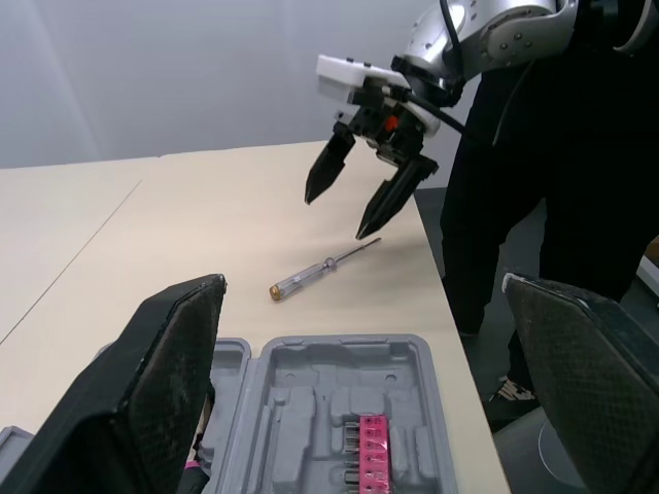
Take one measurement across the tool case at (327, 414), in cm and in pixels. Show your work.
Actual size ≈ 14.3 cm
Edges: (211, 414), (443, 414)
Apparent size = 443 - 211 = 232 px
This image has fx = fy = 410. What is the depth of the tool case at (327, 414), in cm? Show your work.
Distance from the camera = focal length * actual size / apparent size = 410 * 14.3 / 232 = 25.3 cm
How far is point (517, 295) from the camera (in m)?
0.097
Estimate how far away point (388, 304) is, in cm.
34.4
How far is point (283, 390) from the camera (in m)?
0.267
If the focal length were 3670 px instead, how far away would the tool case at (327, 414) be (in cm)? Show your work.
Distance from the camera = focal length * actual size / apparent size = 3670 * 14.3 / 232 = 226.2 cm
